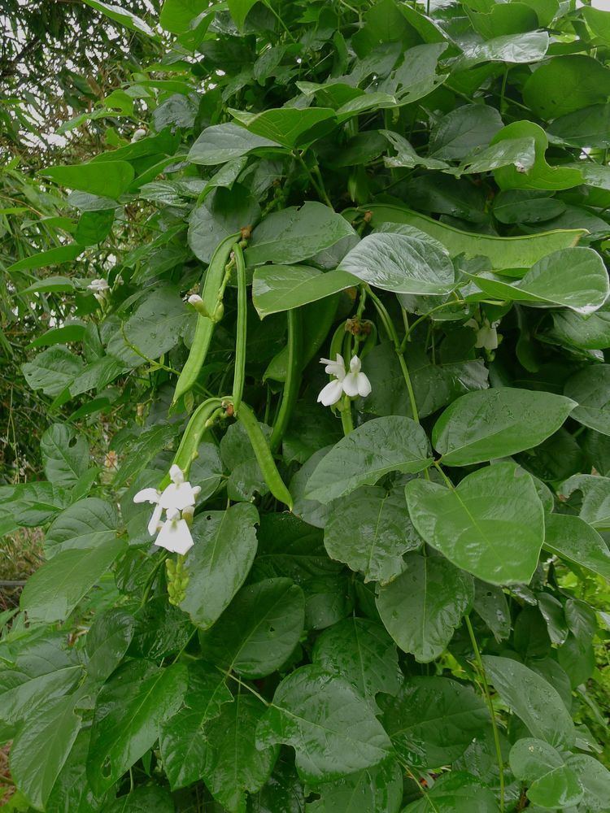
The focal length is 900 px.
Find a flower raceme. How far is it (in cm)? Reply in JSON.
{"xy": [173, 511], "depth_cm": 75.4}
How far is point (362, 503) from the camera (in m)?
0.812
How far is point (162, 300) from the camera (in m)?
0.993
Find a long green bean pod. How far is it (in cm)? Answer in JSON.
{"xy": [239, 328], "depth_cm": 85.1}
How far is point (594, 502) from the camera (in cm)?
84.4
